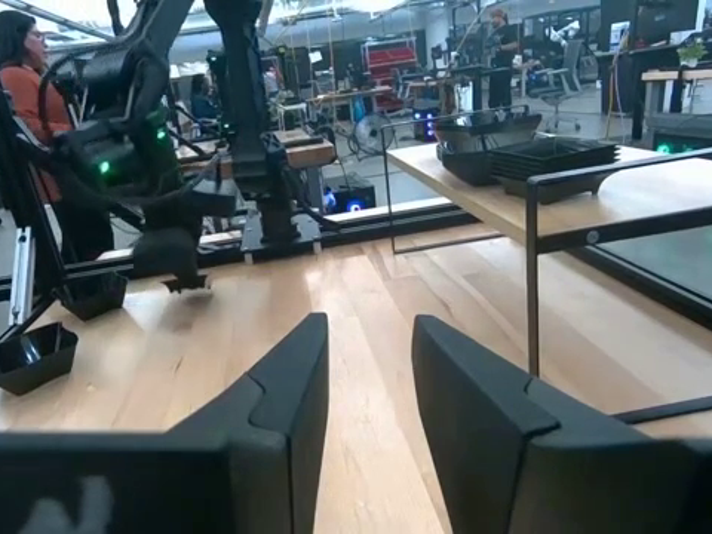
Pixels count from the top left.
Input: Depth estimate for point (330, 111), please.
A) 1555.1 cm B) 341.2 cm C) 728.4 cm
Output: B
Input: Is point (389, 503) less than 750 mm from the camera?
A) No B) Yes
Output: B
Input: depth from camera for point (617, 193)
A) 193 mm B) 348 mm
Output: B
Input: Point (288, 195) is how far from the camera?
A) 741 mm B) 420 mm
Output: A
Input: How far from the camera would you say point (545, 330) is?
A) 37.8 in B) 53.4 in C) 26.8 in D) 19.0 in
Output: D
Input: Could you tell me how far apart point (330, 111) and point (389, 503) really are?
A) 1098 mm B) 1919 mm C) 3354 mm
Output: C
